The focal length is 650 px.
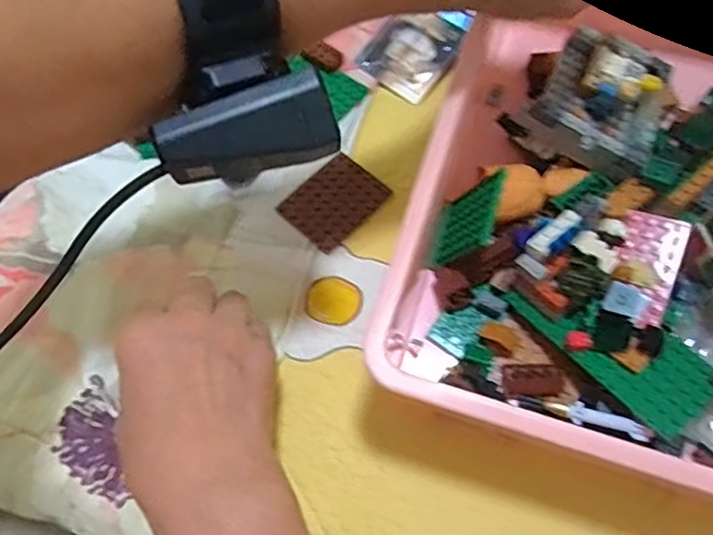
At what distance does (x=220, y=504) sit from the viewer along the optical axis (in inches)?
10.44

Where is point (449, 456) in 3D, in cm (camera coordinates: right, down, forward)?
(5.1, 10.5, 36.2)

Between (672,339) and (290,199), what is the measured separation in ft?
0.783

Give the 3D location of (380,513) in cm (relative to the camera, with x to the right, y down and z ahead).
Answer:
(1.3, 13.2, 34.9)

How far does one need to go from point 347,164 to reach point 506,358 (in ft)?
0.543

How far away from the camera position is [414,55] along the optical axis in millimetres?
471

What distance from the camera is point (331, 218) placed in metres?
0.423

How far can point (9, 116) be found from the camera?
220 mm

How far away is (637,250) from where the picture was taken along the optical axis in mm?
362

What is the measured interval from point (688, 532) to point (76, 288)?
37.0 cm

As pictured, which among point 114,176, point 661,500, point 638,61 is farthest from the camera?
point 114,176

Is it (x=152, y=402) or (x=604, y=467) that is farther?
(x=604, y=467)

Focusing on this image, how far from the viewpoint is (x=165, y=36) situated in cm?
23.0

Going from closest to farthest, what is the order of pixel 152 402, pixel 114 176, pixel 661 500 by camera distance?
pixel 152 402, pixel 661 500, pixel 114 176

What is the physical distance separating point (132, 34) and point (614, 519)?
326 millimetres

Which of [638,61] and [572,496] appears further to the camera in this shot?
[638,61]

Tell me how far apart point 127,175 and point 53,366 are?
140mm

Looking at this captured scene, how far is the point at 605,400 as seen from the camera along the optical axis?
356 mm

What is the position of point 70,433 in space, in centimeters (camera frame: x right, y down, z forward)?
(-16.1, 9.4, 36.2)

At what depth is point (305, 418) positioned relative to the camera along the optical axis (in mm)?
368

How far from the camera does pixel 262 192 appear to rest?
42.8 cm

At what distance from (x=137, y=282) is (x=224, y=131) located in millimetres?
182

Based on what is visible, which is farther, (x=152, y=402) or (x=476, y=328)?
(x=476, y=328)
